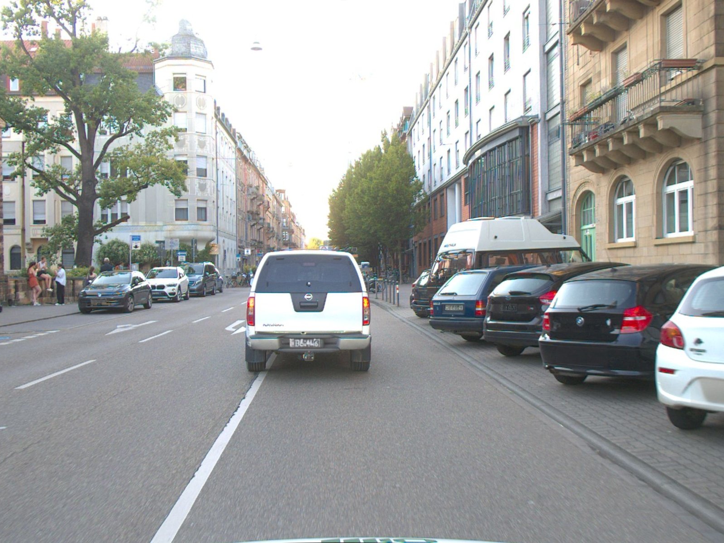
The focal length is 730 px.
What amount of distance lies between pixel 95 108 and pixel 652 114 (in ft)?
123

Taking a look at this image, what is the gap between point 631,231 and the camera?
22081 millimetres

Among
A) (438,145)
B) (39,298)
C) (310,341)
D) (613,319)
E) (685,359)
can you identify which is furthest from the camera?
(438,145)

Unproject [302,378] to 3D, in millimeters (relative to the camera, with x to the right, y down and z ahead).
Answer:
(-829, 1415, 10160)

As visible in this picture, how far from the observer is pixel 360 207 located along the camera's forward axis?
58.6 metres

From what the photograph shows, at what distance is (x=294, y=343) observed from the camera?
9.56m

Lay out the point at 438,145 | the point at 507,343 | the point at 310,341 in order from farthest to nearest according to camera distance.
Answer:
the point at 438,145
the point at 507,343
the point at 310,341

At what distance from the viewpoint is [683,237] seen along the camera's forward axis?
59.1 feet

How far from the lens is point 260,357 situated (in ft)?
34.0

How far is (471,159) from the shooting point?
4102 centimetres

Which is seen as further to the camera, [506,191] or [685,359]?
[506,191]

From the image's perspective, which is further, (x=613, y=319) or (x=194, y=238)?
(x=194, y=238)

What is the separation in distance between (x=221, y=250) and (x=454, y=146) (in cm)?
2333

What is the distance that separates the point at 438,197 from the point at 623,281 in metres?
52.3

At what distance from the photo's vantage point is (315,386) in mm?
9511

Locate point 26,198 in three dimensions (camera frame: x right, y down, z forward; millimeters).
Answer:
(-23621, -4878, 50659)

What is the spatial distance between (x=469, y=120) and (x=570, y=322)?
4005cm

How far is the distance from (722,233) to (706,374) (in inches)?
456

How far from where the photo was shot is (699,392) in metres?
6.31

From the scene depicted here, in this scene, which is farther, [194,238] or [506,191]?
[194,238]

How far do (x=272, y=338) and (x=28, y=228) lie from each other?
2312 inches

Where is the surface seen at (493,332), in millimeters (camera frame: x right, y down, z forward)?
(2112, 934, 11827)

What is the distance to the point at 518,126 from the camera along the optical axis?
108ft
